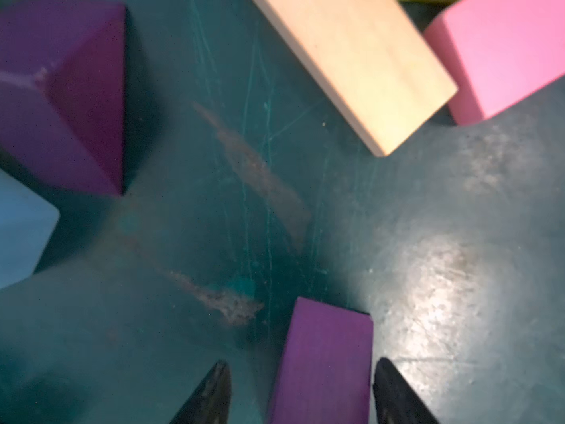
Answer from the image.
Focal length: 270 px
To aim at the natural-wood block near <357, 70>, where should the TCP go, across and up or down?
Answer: right: 0.02m and up: 0.09m
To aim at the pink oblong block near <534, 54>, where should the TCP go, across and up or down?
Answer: right: 0.06m and up: 0.09m
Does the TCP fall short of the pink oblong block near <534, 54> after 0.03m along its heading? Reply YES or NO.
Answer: NO
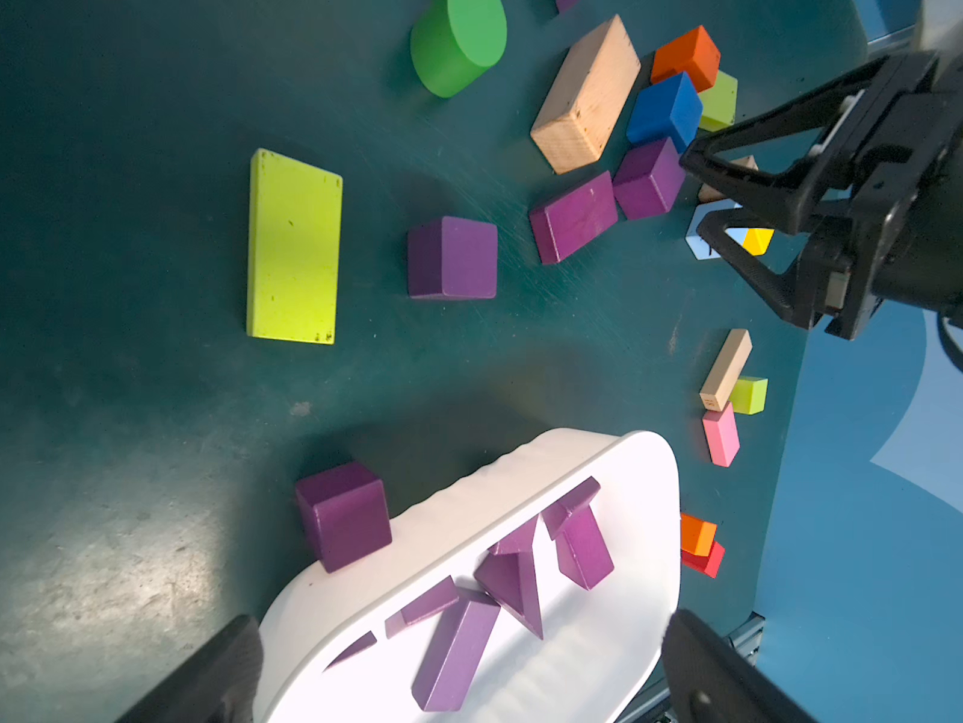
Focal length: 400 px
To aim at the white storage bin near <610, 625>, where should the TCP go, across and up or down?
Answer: right: 0.10m and down: 0.17m
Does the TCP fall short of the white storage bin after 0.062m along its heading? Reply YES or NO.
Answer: YES
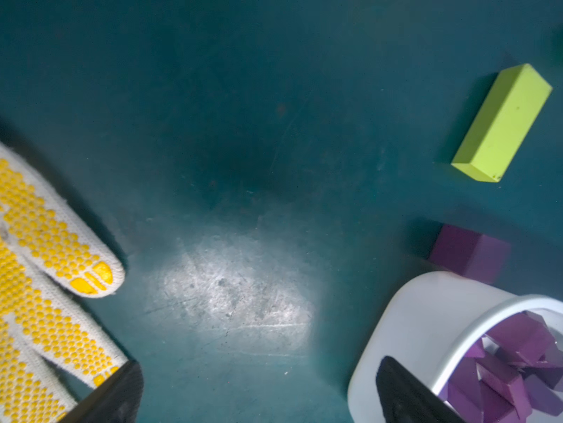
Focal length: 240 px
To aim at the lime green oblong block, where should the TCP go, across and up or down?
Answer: right: 0.15m and up: 0.08m
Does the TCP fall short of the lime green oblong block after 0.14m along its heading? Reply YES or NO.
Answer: NO
